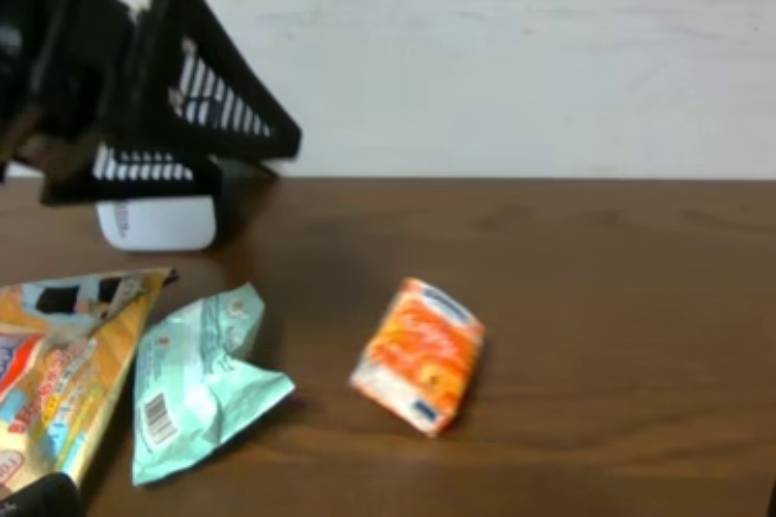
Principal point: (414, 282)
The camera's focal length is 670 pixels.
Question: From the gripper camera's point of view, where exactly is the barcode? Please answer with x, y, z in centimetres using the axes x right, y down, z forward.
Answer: (-11.7, 6.8, 30.9)

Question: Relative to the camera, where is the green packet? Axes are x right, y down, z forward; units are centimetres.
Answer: (-9.7, 5.1, 31.2)

